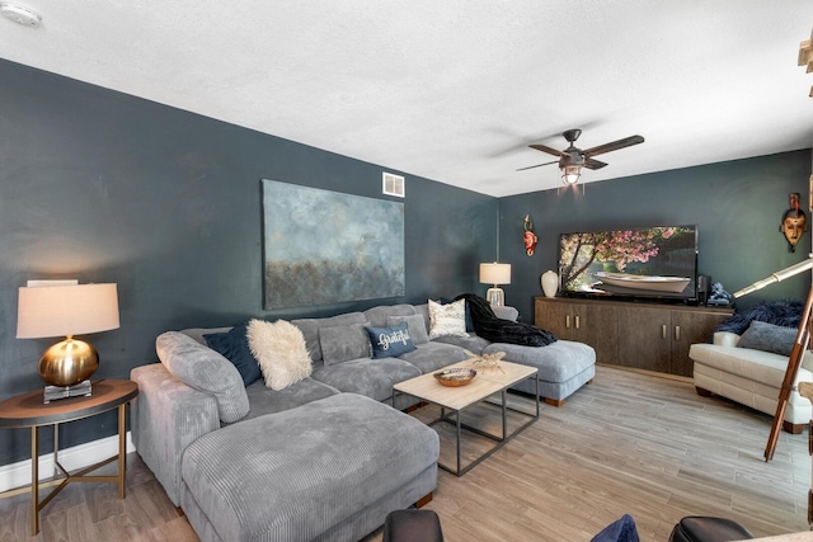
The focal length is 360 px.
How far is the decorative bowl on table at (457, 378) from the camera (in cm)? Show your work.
Edges: (434, 376), (476, 373)
Physical size ≈ 31.0 cm
Size in pixels = √((476 - 434)² + (376 - 373)²) = 42 px
Depth = focal length · physical size / size in pixels = 360 · 31.0 / 42 = 265.7 cm
